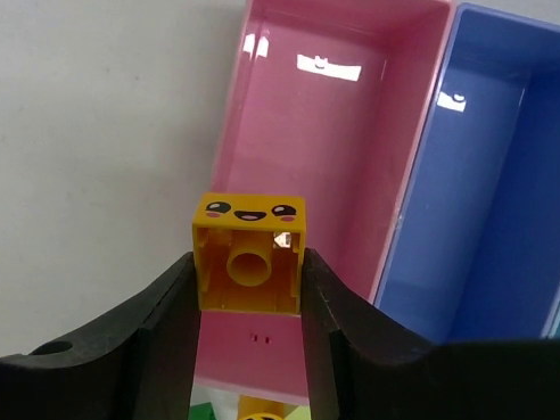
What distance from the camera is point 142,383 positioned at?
75mm

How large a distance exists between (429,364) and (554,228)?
185 millimetres

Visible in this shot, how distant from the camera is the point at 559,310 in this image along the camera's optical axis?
185 millimetres

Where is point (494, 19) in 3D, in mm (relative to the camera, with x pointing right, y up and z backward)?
(79, 70, -165)

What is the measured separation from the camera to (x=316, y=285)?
0.359 feet

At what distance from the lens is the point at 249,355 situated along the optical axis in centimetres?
20.6

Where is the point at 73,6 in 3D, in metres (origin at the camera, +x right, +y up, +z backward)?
(-0.105, 0.104, -0.223)

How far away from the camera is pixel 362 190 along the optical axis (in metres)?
0.232

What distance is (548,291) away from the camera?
0.189m

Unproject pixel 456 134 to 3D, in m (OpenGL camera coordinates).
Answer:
(0.093, 0.040, -0.238)

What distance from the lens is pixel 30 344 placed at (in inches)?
10.14

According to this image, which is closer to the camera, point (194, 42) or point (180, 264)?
point (180, 264)

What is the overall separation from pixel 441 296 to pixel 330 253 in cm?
6.8

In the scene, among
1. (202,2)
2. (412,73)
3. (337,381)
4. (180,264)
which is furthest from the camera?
(202,2)

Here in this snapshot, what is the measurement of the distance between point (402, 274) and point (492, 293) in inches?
1.82

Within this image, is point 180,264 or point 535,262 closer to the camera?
point 180,264

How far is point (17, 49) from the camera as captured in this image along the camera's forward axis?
22.6 centimetres

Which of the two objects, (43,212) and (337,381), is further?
(43,212)

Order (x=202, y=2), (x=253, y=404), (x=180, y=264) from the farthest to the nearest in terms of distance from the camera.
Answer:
(x=253, y=404) → (x=202, y=2) → (x=180, y=264)

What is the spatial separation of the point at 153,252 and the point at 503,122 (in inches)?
7.92

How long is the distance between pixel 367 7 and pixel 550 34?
0.226 feet

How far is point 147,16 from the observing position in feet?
0.738

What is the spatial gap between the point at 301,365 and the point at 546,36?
16.9 centimetres
